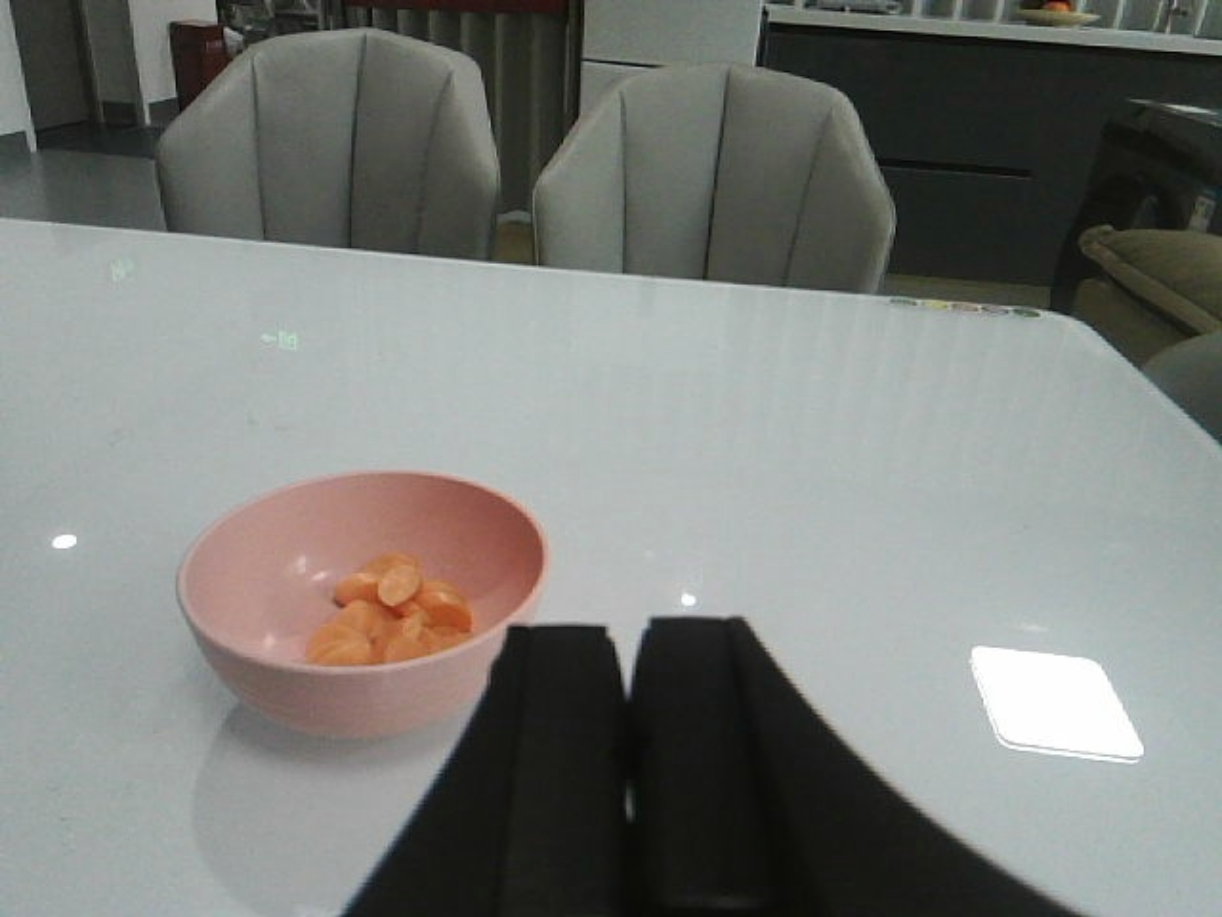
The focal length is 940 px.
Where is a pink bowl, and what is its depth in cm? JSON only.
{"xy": [260, 574], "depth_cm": 39.0}
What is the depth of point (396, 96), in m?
1.35
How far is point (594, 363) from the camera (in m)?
0.71
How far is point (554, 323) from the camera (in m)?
0.78
